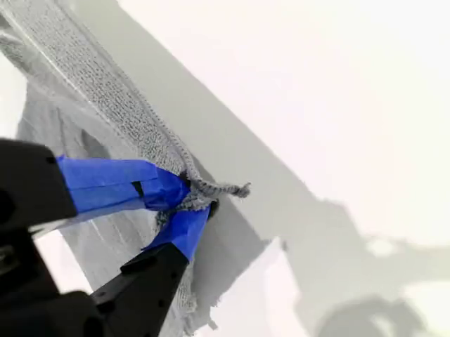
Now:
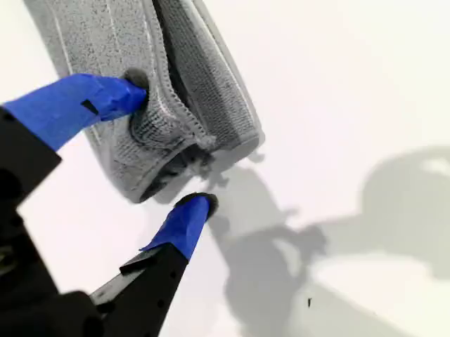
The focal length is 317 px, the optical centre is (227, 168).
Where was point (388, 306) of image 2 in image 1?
out of view
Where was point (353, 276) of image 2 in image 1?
out of view
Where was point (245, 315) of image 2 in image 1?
out of view
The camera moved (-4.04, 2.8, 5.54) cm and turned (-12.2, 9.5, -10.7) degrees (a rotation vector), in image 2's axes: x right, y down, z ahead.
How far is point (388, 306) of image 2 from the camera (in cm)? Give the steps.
Same point in image 1: out of view, so can't triangulate
Depth ≈ 15.8 cm
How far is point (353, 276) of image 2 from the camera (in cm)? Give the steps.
Same point in image 1: out of view, so can't triangulate
Depth ≈ 16.2 cm
